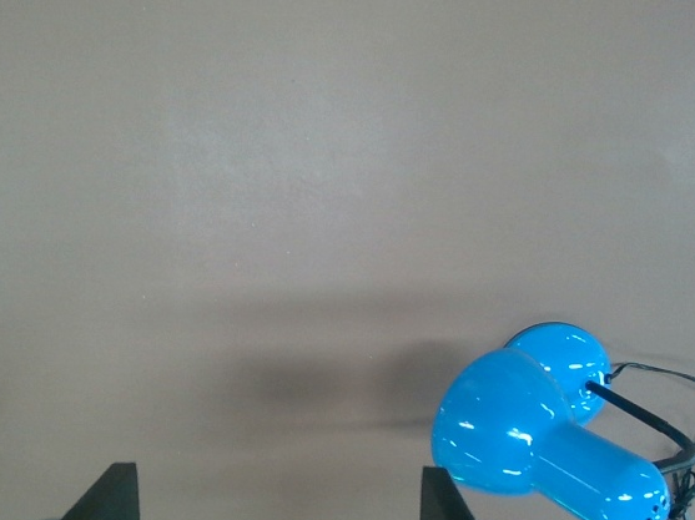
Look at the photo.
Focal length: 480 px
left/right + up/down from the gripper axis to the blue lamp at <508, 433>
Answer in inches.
5.6 right, then 1.9 down
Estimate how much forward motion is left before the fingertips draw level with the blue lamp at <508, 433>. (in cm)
15.8
